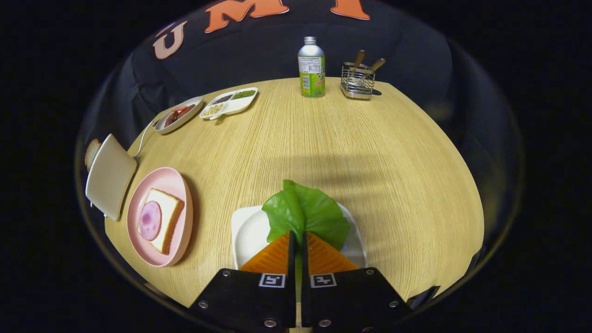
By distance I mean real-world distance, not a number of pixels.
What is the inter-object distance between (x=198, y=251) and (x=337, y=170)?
0.799 ft

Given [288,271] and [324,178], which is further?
[324,178]

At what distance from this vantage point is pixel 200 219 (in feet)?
0.60

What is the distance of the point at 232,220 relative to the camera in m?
0.18

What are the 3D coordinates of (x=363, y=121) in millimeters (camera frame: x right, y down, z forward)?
(134, -104, 275)

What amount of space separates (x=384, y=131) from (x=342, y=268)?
0.27m

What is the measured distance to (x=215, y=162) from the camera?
25.0cm

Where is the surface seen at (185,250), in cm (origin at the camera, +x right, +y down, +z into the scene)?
(-16.3, 13.7, 14.4)

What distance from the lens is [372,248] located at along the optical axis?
5.43 inches

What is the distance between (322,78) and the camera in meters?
0.30

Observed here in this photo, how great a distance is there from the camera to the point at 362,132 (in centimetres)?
25.5

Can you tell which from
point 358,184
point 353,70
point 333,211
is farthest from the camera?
point 353,70

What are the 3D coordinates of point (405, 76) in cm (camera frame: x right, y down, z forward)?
(46.1, -44.8, 41.1)

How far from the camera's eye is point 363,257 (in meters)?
0.13

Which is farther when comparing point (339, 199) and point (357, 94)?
point (357, 94)

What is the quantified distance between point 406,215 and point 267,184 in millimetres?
201

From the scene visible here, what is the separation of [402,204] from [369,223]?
2.40 inches

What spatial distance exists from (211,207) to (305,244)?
0.16 m

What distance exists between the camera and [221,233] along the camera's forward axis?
0.554 feet

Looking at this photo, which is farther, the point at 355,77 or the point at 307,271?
the point at 355,77

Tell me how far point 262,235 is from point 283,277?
0.354ft

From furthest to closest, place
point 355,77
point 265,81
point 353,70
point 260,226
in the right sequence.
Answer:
point 265,81
point 355,77
point 353,70
point 260,226

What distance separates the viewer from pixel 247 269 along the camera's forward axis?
7.3cm
